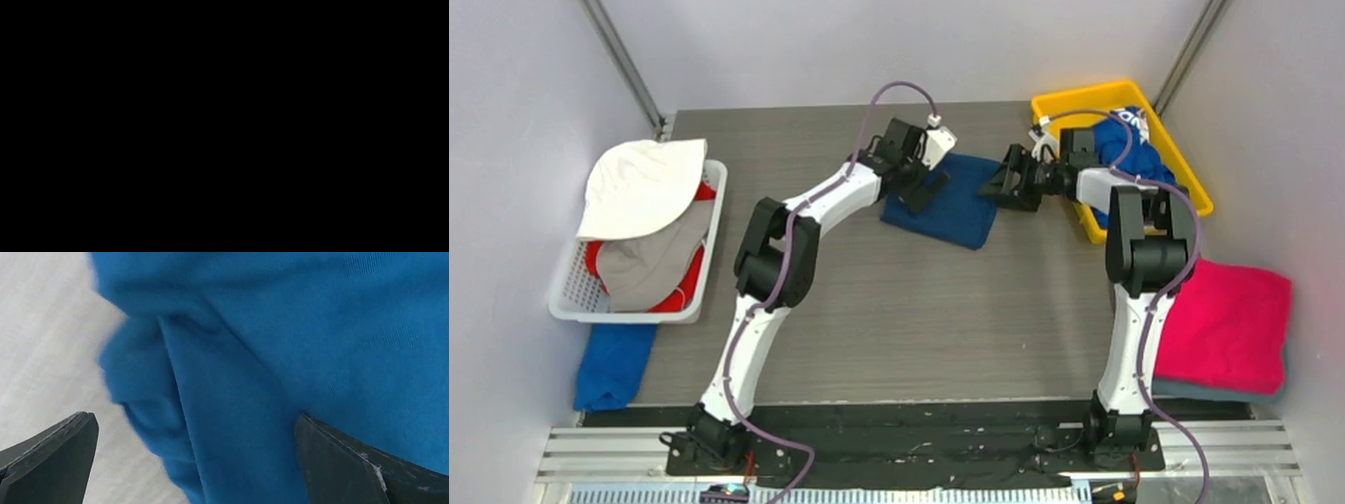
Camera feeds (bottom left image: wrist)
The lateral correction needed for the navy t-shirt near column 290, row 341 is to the right.
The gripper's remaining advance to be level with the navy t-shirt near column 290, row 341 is 0.02 meters.
